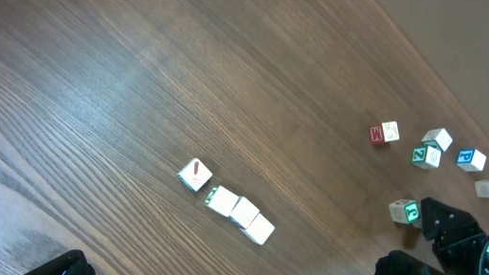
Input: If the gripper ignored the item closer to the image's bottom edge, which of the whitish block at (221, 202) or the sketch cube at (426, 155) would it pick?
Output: The sketch cube.
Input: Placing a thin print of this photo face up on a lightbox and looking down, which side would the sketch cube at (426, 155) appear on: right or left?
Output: Right.
